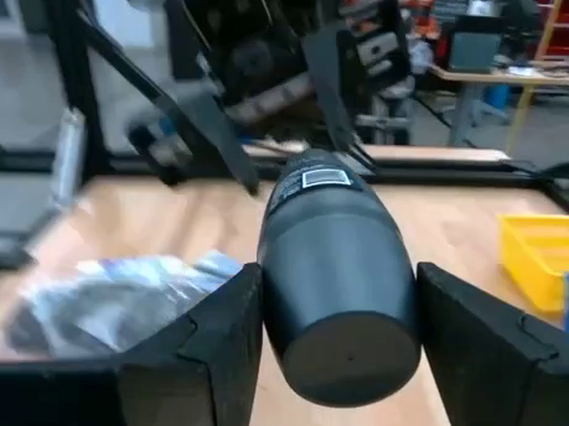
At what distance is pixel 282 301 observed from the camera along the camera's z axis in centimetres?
9.3

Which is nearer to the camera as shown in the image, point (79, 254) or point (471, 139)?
point (79, 254)

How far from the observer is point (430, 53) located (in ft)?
6.896

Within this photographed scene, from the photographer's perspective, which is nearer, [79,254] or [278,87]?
[278,87]

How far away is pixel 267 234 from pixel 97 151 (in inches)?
23.61

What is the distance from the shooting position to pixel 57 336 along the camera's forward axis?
0.322 meters

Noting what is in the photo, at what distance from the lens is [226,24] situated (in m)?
0.234

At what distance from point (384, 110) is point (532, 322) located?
2.258m

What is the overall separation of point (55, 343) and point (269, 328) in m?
0.293

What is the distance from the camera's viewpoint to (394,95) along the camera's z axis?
84.20 inches

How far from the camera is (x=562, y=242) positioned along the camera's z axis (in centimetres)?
46.4

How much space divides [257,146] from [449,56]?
1.687 m

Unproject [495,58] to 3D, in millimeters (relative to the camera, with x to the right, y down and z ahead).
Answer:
(1085, -795, 2007)

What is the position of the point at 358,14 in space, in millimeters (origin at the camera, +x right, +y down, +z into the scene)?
(42, -113, 226)

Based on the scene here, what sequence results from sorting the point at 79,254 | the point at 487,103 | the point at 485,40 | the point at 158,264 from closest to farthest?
the point at 158,264 < the point at 79,254 < the point at 485,40 < the point at 487,103

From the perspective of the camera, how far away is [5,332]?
1.143ft

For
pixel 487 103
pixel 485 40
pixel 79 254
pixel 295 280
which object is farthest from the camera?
pixel 487 103

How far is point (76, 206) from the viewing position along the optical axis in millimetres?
569

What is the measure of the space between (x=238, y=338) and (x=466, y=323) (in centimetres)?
4.3

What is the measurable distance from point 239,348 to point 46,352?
33.1 centimetres

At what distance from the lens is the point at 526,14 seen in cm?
297.6

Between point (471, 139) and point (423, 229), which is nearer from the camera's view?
point (423, 229)

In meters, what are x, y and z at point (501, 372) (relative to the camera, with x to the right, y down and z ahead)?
(0.036, 0.026, 0.064)
